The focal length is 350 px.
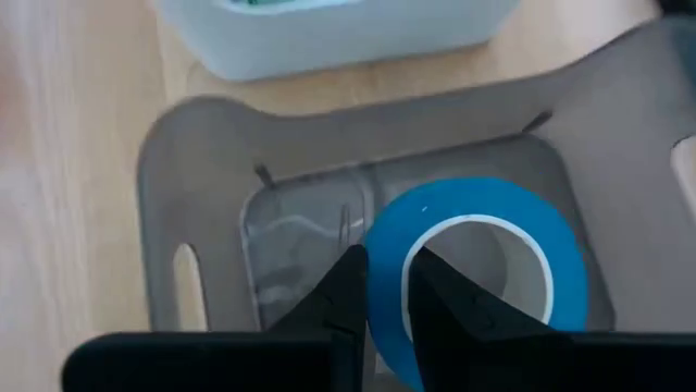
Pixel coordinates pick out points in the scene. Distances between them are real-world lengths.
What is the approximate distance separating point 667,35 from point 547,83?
0.127 ft

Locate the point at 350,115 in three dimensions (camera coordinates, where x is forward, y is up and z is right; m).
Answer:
(0.196, 0.045, 0.000)

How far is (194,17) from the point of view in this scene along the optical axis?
13.9 cm

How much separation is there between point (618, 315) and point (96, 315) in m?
0.254

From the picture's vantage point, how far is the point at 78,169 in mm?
181

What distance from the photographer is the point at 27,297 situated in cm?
16.7

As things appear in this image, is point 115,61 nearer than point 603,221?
No

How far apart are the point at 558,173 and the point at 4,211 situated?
0.946 ft

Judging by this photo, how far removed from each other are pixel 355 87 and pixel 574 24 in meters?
0.145

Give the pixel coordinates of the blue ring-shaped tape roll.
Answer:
(477,271)

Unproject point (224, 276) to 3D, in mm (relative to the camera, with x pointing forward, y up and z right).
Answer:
(174, -39, -62)

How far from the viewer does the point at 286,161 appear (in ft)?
0.618

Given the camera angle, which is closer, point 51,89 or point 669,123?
point 669,123

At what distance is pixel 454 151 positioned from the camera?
0.193 metres

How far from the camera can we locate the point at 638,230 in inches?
6.13

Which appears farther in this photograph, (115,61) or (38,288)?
(115,61)

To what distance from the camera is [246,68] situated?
180 millimetres

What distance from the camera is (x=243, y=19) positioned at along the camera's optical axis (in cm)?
14.0
